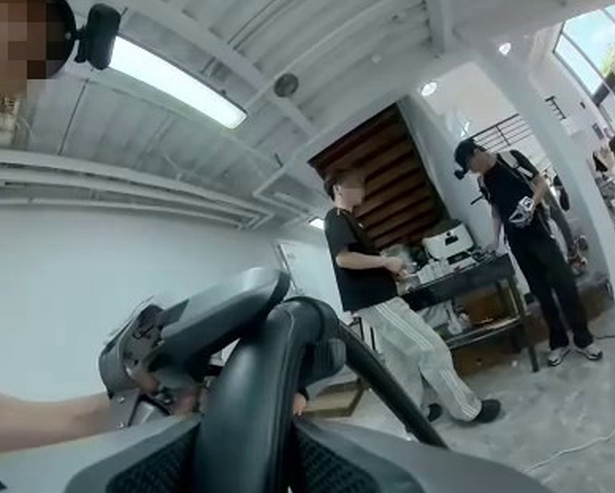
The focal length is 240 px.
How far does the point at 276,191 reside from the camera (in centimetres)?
324.3

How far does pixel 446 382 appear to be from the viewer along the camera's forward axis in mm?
1201

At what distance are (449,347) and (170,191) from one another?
2.810 m

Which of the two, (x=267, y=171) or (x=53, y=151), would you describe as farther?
(x=267, y=171)

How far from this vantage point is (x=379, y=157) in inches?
127.52

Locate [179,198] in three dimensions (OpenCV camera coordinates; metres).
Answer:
(-1.268, -0.535, 2.244)

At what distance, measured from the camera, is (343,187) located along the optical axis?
1.655m

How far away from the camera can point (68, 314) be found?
1113 millimetres

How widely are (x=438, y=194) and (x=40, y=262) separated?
4704mm

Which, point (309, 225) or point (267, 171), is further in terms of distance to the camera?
point (309, 225)

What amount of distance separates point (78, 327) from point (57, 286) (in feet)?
1.184

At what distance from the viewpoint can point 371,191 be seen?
11.611 feet

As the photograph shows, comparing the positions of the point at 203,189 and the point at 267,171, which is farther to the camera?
the point at 267,171

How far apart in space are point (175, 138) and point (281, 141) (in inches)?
47.33

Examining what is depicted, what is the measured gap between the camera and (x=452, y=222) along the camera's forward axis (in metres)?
2.864

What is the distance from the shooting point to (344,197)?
166.8 centimetres

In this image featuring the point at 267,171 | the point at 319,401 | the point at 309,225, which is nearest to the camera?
the point at 319,401

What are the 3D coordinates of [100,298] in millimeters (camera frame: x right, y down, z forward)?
(-1582, 344, 1380)

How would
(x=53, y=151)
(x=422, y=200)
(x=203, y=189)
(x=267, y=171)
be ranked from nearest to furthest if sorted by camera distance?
(x=53, y=151), (x=203, y=189), (x=267, y=171), (x=422, y=200)

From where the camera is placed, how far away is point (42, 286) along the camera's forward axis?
1026 mm

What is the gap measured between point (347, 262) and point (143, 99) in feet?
6.205

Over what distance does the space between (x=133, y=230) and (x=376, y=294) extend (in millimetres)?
2180

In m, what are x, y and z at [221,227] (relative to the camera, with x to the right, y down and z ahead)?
(-1.154, -0.287, 3.146)
